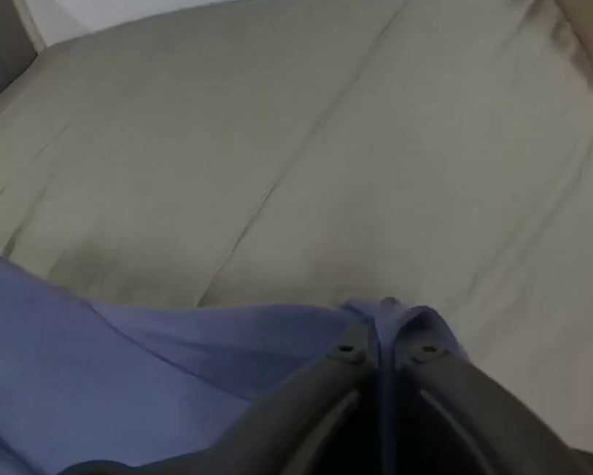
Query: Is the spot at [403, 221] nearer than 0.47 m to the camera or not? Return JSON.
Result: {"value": true}
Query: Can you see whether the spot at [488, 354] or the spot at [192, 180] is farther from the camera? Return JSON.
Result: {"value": "spot at [192, 180]"}
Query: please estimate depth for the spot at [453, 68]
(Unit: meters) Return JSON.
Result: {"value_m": 0.50}
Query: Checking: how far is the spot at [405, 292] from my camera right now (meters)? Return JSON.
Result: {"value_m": 0.33}
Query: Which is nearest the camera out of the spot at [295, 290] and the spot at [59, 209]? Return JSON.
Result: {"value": "spot at [295, 290]"}
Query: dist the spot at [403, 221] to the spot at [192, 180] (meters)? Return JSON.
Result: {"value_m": 0.26}
